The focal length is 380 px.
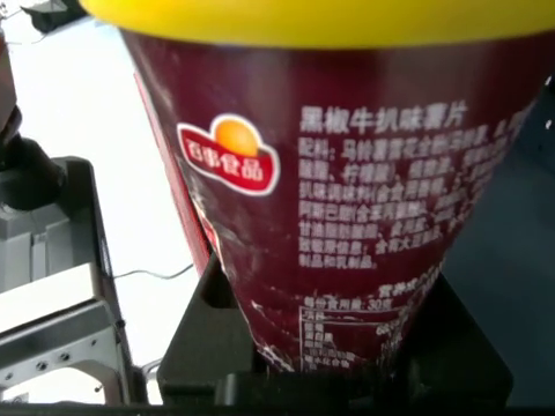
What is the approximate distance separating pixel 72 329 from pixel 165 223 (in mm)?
1017

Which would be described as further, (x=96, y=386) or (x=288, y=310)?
(x=96, y=386)

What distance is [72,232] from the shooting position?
0.501 metres

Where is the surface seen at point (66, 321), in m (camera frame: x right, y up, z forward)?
(-0.242, -0.131, 0.435)

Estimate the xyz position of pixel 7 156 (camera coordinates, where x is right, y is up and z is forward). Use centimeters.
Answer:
(-32.5, 6.2, 45.6)

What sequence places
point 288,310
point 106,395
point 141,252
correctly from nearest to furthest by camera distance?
1. point 288,310
2. point 106,395
3. point 141,252

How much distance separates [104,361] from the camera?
0.426 metres

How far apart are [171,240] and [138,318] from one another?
0.288 m

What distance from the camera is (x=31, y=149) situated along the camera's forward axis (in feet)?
1.596

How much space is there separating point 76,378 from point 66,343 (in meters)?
0.052

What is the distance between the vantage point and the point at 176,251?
1.354 meters

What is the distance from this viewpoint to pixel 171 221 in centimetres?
143.5

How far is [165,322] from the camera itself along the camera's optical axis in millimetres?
1215

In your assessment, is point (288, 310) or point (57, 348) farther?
point (57, 348)

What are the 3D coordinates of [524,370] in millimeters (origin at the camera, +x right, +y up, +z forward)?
(156, -103, 237)

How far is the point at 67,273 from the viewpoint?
18.22 inches

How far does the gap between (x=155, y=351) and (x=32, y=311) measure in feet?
2.682

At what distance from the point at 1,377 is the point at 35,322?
6.6 cm

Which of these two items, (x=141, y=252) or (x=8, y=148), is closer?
(x=8, y=148)

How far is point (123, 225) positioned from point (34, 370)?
44.06 inches

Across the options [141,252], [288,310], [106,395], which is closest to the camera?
[288,310]

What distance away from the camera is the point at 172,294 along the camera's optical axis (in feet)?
4.140

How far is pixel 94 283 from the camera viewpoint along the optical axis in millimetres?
453
